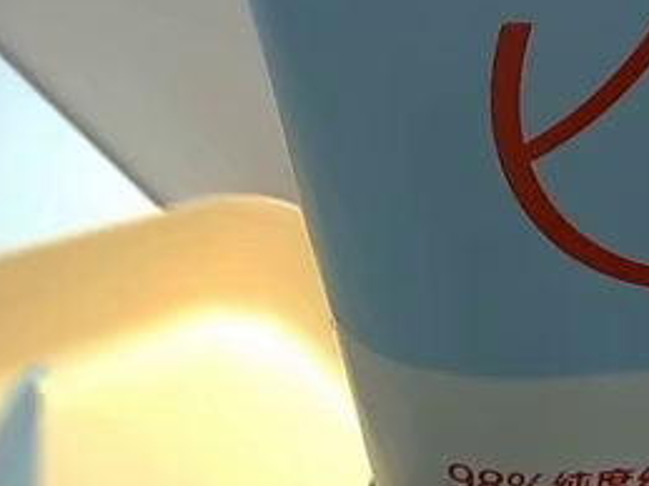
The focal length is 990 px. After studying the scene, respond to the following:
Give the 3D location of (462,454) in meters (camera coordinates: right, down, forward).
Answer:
(0.013, 0.020, 0.094)

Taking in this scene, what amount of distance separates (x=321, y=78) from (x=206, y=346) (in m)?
0.480

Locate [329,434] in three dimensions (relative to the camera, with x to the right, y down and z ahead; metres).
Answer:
(0.003, 0.100, 0.514)

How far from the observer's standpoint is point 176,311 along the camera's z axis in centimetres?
54.5

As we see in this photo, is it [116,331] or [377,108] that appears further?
[116,331]

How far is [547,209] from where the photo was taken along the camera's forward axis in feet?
0.236

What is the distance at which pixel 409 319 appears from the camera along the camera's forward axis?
84 millimetres

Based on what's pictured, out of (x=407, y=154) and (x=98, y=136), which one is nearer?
(x=407, y=154)

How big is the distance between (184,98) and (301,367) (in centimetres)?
16.9

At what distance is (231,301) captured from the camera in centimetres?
55.5

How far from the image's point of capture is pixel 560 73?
0.065 m

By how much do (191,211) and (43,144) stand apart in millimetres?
177

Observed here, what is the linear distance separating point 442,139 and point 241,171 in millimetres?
504

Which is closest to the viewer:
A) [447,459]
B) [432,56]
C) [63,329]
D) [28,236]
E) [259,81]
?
[432,56]

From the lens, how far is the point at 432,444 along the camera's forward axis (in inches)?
3.75

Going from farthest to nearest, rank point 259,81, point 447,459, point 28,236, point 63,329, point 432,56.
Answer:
point 28,236
point 259,81
point 63,329
point 447,459
point 432,56

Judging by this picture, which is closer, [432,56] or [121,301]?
[432,56]

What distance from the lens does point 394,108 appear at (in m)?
0.070

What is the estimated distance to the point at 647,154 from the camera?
2.66 inches

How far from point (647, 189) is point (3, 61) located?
690 millimetres

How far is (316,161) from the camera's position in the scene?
3.09 inches

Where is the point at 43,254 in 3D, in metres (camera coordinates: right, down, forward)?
(-0.121, 0.006, 0.464)
